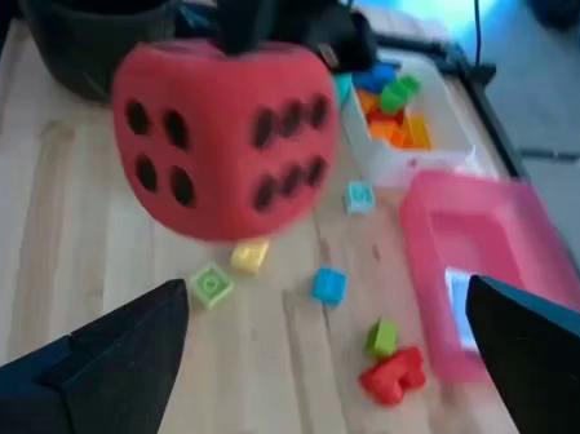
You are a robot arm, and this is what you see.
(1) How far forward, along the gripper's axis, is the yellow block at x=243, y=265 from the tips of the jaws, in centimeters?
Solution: 31.1 cm
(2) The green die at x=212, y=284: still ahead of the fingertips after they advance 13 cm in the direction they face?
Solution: yes
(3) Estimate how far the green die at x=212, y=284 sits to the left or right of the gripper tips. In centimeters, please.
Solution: 9.6 cm to the left
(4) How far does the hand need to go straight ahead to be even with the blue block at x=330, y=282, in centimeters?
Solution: 30.9 cm
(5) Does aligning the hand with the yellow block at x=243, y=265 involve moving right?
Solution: no
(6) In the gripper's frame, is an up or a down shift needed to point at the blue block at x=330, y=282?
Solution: down
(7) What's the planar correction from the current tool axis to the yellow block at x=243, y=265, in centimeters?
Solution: 6.9 cm to the left, then 13.9 cm down
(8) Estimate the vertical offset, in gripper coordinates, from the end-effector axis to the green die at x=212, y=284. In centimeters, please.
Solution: 14.4 cm down
